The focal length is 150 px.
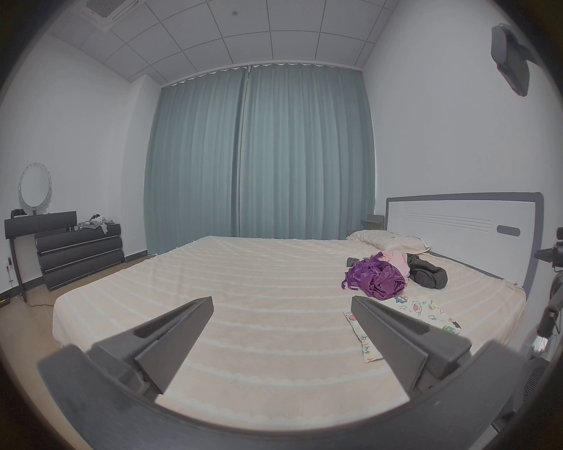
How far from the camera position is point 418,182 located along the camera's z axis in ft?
3.290

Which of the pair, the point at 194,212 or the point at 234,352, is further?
the point at 194,212

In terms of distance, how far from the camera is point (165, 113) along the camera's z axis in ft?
5.533

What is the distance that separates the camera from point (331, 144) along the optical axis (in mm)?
1678

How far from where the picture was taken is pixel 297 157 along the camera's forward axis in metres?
1.706

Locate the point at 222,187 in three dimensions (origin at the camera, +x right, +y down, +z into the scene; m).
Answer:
(-0.713, -0.453, 1.755)

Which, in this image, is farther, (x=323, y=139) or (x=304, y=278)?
(x=323, y=139)

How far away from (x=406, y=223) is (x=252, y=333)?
1.511 m

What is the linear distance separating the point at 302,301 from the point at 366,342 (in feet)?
0.805

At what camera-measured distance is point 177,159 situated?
1.744 m

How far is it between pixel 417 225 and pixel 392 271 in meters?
0.898

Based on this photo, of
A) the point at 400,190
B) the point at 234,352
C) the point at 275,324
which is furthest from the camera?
the point at 400,190

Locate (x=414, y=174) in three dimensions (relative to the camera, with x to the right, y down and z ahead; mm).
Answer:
(1191, -454, 1040)

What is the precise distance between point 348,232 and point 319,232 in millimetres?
404

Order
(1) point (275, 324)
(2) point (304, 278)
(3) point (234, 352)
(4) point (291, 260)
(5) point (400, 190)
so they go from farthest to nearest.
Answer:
(5) point (400, 190)
(4) point (291, 260)
(2) point (304, 278)
(1) point (275, 324)
(3) point (234, 352)

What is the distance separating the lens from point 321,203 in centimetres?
175.2

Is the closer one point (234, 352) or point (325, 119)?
point (234, 352)

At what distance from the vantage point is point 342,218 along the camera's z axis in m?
1.794

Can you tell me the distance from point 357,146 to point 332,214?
3.151ft

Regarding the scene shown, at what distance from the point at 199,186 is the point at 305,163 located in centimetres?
134.0

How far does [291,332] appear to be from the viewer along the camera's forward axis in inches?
13.23

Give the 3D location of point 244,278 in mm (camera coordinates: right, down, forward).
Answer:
(-163, 239, 647)

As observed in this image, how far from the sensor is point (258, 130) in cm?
168.4
